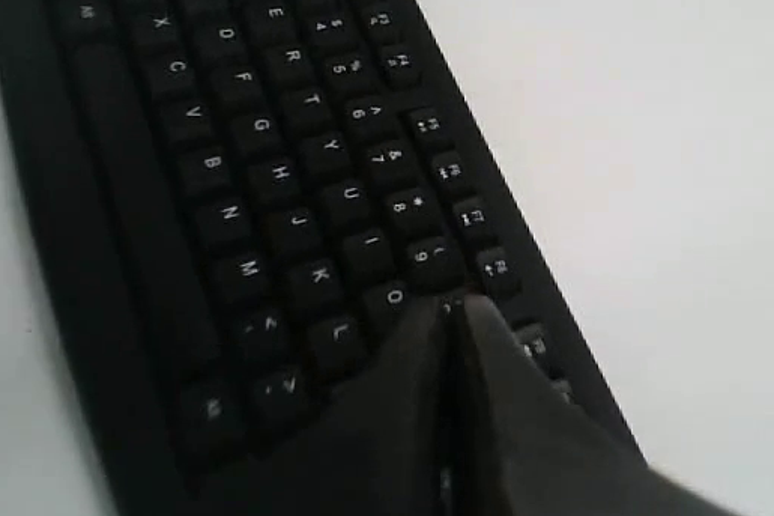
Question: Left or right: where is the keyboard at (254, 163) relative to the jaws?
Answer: left

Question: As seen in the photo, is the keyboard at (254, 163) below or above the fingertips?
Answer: above

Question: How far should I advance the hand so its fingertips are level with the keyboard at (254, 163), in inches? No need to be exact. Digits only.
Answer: 5

